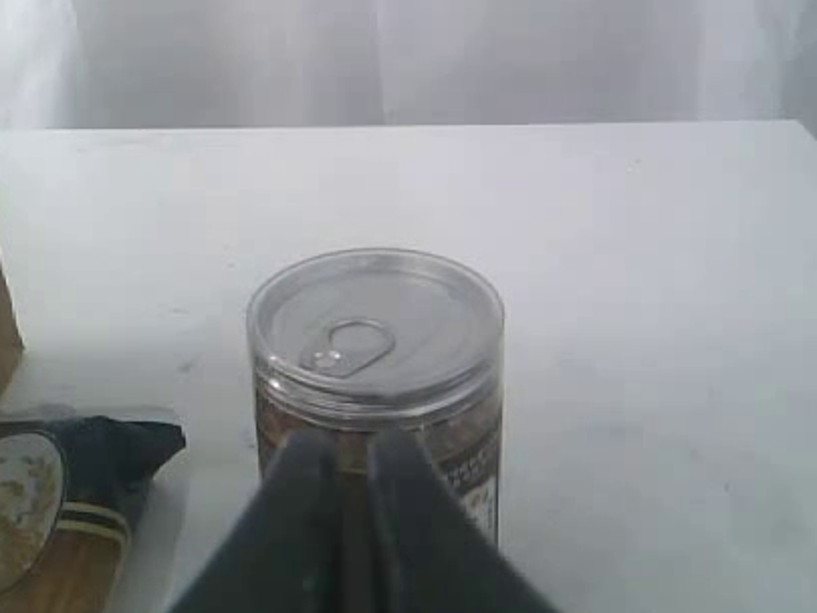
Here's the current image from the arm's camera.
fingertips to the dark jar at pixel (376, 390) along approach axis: 13 cm.
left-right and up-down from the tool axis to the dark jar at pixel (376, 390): Right 1 cm, down 6 cm.
